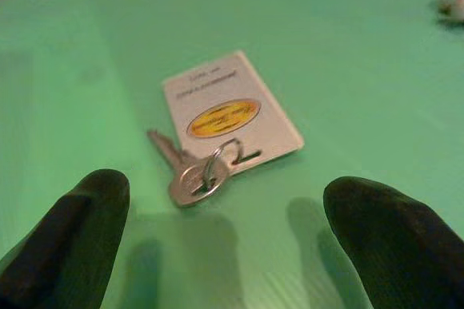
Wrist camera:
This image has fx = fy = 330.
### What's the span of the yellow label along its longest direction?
1.6 in.

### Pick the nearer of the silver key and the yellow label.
The silver key.

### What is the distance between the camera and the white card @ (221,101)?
7.1 in.

